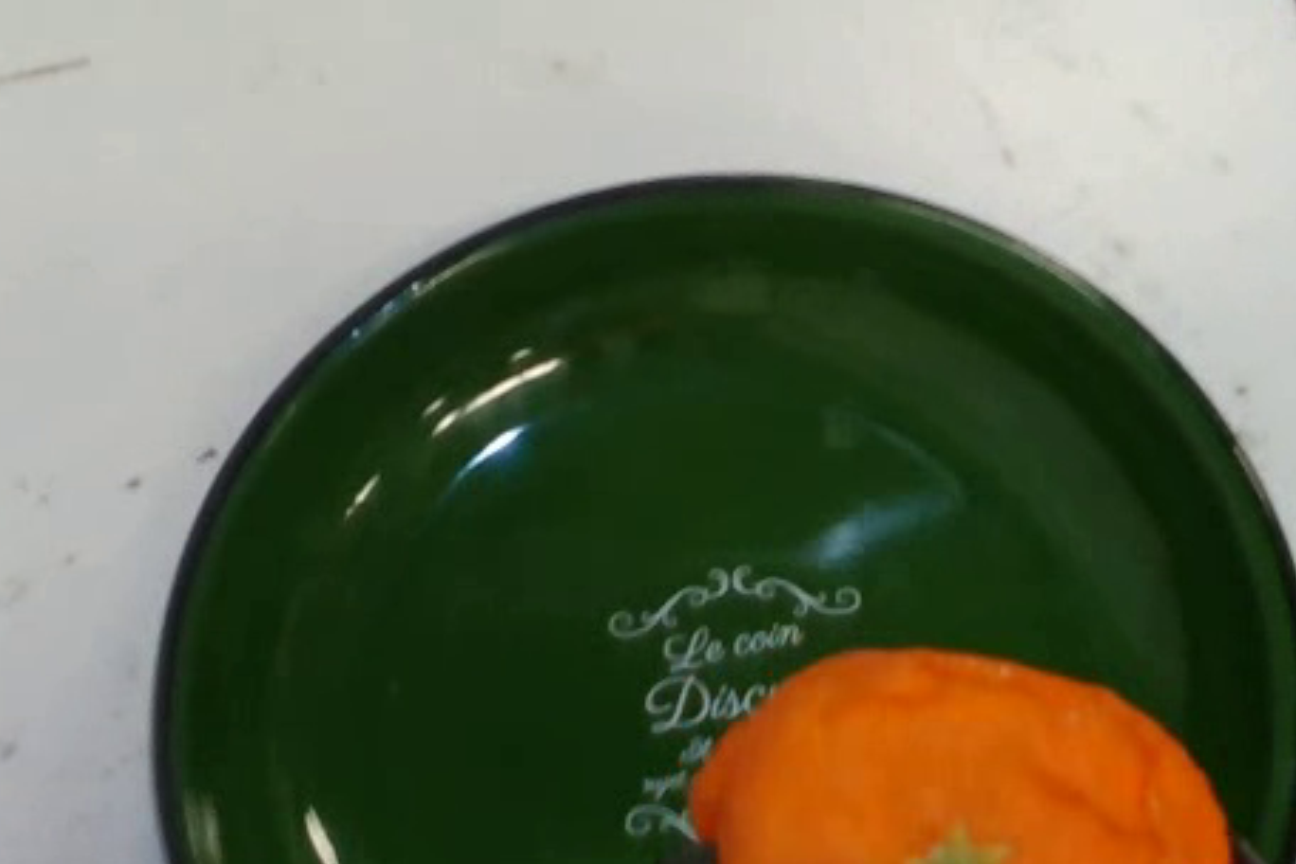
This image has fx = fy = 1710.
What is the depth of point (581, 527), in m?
0.376
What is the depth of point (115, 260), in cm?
41.6
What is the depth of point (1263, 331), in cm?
38.2
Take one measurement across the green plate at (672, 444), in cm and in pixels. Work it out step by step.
True size ~ 21.8 cm
Opposite edges: (158, 716), (1242, 461)
Size in pixels = sqrt((1242 - 158)**2 + (716 - 461)**2) = 1114 px
